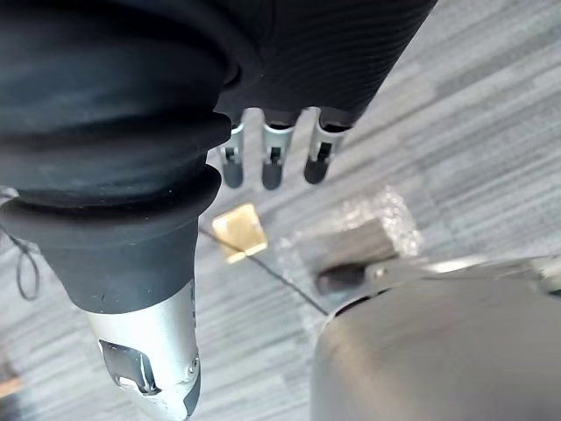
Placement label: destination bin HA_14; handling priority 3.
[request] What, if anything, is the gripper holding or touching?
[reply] The gripper does not appear to be holding any object.
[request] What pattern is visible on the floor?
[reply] The floor bears a pattern of streaks in lighter and darker shades of grey.
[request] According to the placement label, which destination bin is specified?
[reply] The specified destination bin is HA_14.
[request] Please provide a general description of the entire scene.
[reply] The photograph looks past the black and silver parts of a robotic hand towards a grey surface below. A small gold-coloured square, a thin dark cable and some clear, crinkled plastic-like material lie in view. A large, blurred, smooth grey form occupies the lower right.
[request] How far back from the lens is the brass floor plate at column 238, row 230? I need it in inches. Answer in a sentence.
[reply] From where the picture was taken, the brass floor plate at column 238, row 230 is about 27.2in away.
